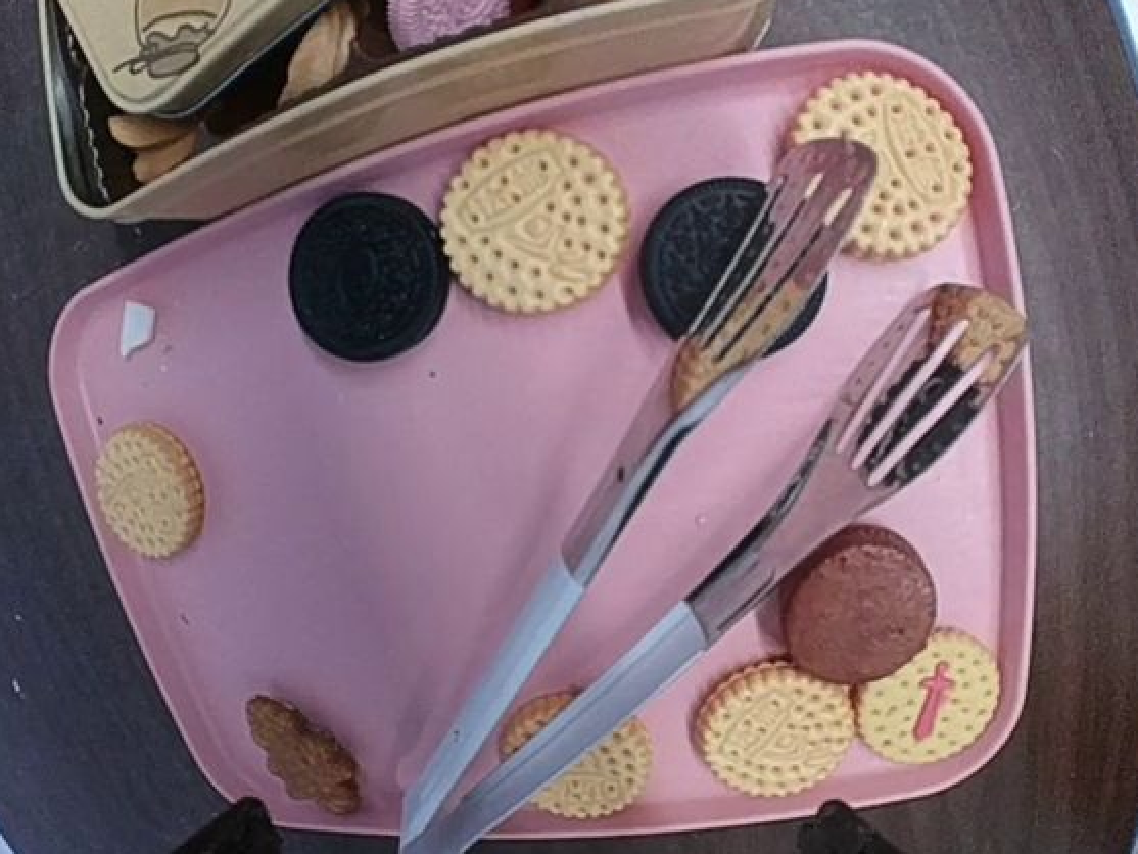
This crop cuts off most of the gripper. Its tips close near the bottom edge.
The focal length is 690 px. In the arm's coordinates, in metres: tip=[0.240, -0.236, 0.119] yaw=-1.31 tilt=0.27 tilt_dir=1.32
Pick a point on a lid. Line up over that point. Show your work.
Lid: pixel (162, 41)
Spot straight below the gripper: (630, 570)
Offset right in the picture ≈ -0.096 m
Offset up in the picture ≈ 0.140 m
Picture right, in the arm's axes = (cos(yaw), sin(yaw)) = (cos(-1.31), sin(-1.31)) = (0.258, -0.966)
Picture up, in the arm's axes = (-sin(yaw), cos(yaw)) = (0.966, 0.258)
Move = offset right × picture right + offset up × picture up = -0.096 × (0.258, -0.966) + 0.140 × (0.966, 0.258) = (0.110, 0.129) m
New position = tip + move = (0.240, -0.236) + (0.110, 0.129) = (0.350, -0.107) m
Distance to move = √(0.110² + 0.129²) = 0.170 m
Lined up already (within 0.02 m)? 0.170 ≥ 0.02, so no
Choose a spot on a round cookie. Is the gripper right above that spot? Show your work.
Round cookie: pixel (536, 205)
Spot straight below the gripper: (630, 570)
Offset right in the picture ≈ -0.024 m
Offset up in the picture ≈ 0.099 m
Picture right, in the arm's axes = (cos(yaw), sin(yaw)) = (cos(-1.31), sin(-1.31)) = (0.258, -0.966)
Picture up, in the arm's axes = (-sin(yaw), cos(yaw)) = (0.966, 0.258)
Move = offset right × picture right + offset up × picture up = -0.024 × (0.258, -0.966) + 0.099 × (0.966, 0.258) = (0.089, 0.049) m
New position = tip + move = (0.240, -0.236) + (0.089, 0.049) = (0.329, -0.187) m
Distance to move = √(0.089² + 0.049²) = 0.102 m
Lined up (within 0.02 m)? 0.102 ≥ 0.02, so no
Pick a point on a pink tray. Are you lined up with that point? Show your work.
Pink tray: pixel (395, 501)
Spot straight below the gripper: (630, 570)
Offset right in the picture ≈ -0.070 m
Offset up in the picture ≈ 0.016 m
Picture right, in the arm's axes = (cos(yaw), sin(yaw)) = (cos(-1.31), sin(-1.31)) = (0.258, -0.966)
Picture up, in the arm's axes = (-sin(yaw), cos(yaw)) = (0.966, 0.258)
Move = offset right × picture right + offset up × picture up = -0.070 × (0.258, -0.966) + 0.016 × (0.966, 0.258) = (-0.003, 0.072) m
New position = tip + move = (0.240, -0.236) + (-0.003, 0.072) = (0.237, -0.164) m
Distance to move = √((-0.003)² + 0.072²) = 0.072 m
Lined up (within 0.02 m)? 0.072 ≥ 0.02, so no
